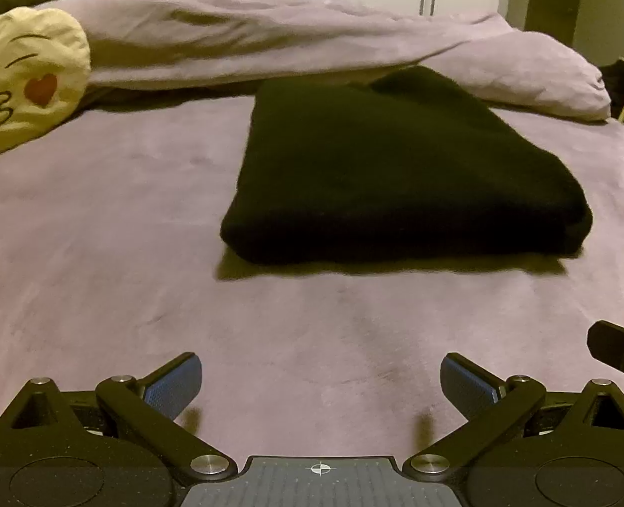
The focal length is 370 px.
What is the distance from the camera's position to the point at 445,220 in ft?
0.793

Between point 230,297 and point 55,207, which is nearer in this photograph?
point 230,297

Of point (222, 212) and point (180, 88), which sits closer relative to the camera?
point (222, 212)

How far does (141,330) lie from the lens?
0.205m

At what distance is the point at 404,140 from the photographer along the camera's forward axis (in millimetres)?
270

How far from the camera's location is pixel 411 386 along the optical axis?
0.182 m

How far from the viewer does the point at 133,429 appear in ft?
0.240

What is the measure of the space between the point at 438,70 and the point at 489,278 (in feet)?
1.589

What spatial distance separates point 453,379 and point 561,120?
714 millimetres

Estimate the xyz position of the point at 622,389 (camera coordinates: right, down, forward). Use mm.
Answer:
(196, 83, 167)

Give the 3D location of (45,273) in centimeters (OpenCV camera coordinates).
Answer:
(-20.5, 1.3, 23.9)

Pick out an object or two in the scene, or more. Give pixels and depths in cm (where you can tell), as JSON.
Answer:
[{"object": "round yellow emoji cushion", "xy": [14, 81]}, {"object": "black garment", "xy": [398, 171], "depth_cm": 25.1}, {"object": "purple bed", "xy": [69, 260], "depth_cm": 25.2}]

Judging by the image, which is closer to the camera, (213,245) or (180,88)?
(213,245)

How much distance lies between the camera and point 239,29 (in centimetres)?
53.5

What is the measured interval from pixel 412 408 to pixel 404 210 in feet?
0.408

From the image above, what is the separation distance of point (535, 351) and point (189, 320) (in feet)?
0.690

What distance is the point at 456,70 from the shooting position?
1.899ft

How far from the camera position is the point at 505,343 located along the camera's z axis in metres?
0.202
